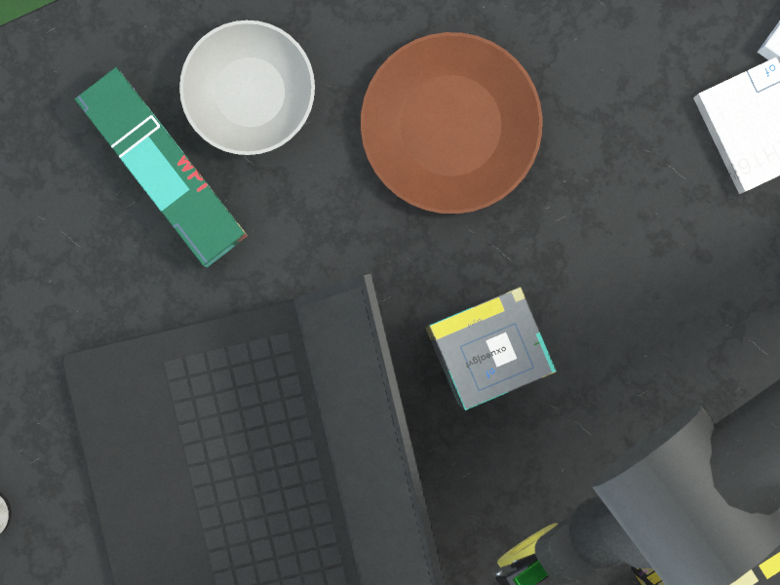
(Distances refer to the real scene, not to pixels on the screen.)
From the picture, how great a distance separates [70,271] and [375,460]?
338 millimetres

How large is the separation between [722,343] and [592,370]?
0.117 meters

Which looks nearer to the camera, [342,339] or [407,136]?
[342,339]

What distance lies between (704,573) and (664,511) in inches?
1.77

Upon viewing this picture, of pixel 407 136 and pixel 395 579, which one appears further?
pixel 407 136

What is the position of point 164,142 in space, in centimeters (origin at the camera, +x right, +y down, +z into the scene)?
(-19.5, -12.9, 168.2)

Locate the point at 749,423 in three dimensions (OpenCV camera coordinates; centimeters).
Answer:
(21.8, 7.9, 118.2)

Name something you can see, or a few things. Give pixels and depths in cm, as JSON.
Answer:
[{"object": "plate", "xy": [451, 123], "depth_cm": 171.7}, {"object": "box", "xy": [746, 124], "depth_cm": 168.9}]

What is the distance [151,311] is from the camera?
5.633 ft

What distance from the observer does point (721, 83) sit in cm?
169.1

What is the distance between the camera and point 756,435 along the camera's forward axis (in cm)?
117.6

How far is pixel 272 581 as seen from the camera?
169.9 centimetres

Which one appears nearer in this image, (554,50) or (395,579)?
(395,579)

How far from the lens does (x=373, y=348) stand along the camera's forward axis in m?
1.532

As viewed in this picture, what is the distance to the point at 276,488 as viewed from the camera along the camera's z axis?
66.95 inches

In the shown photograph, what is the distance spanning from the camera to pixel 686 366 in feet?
5.627

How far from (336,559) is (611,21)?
53.0 centimetres

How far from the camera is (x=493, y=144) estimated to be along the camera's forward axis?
1.716m
